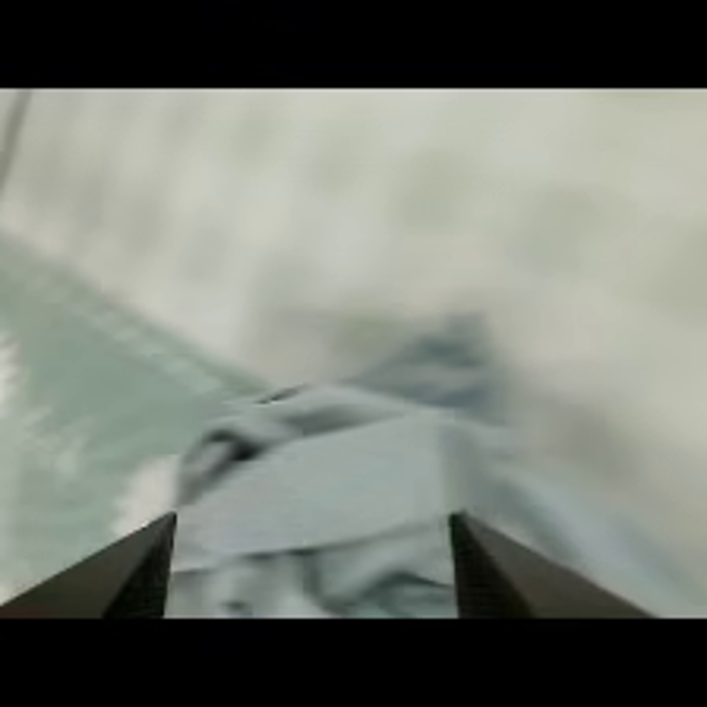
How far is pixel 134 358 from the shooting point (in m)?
0.55

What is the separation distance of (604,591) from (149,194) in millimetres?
479

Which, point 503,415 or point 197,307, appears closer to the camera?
point 503,415

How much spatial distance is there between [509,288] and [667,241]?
0.247 feet

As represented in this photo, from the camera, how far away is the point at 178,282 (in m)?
0.52

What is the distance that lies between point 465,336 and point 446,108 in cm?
12.2

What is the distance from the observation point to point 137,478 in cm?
53.7

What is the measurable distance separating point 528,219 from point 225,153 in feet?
0.75

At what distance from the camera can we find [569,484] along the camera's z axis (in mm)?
351

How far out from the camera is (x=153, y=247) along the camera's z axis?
1.788ft

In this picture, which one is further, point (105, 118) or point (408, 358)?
point (105, 118)

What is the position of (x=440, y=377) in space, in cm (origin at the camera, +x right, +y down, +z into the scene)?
(7.2, -0.8, 39.0)

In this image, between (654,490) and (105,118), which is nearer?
(654,490)

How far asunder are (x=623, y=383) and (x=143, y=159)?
0.39 meters

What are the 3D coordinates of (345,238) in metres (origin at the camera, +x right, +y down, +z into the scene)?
(0.023, -0.092, 0.432)

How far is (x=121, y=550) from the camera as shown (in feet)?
0.54

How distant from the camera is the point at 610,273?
336mm

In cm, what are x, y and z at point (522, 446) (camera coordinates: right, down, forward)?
(10.9, 2.7, 36.6)

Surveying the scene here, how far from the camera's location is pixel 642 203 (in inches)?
12.82

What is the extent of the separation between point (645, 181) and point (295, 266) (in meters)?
0.21

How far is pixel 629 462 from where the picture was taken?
336 mm
